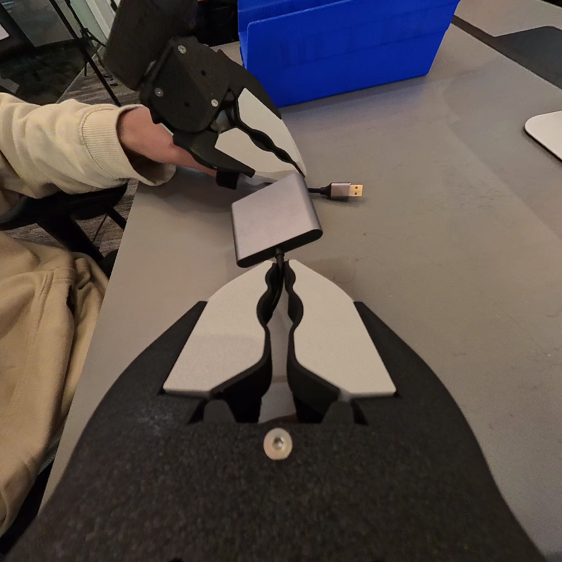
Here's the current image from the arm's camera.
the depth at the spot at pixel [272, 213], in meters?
0.153 m

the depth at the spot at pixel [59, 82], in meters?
2.802 m

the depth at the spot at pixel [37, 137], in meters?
0.277 m

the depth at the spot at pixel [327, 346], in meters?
0.076 m

